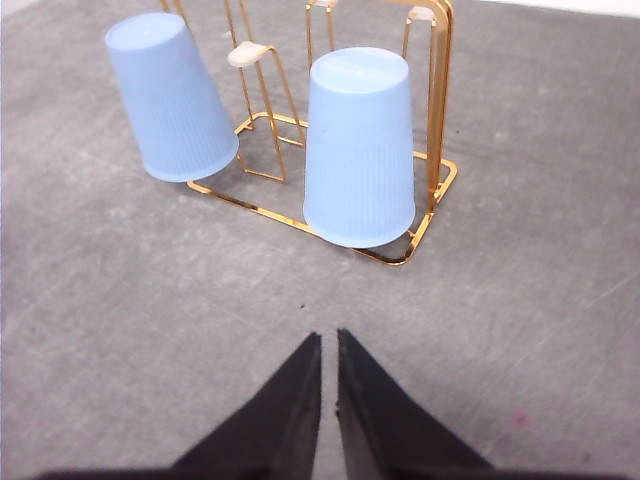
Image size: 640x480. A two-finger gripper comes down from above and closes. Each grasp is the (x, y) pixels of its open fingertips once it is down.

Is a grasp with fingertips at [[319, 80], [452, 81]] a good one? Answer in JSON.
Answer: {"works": false, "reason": "slips"}

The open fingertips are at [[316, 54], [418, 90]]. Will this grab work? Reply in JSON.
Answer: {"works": false, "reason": "slips"}

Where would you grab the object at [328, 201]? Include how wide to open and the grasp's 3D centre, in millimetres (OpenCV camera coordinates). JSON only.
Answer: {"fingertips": [[299, 101], [425, 138]], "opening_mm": 90, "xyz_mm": [18, -74, 278]}

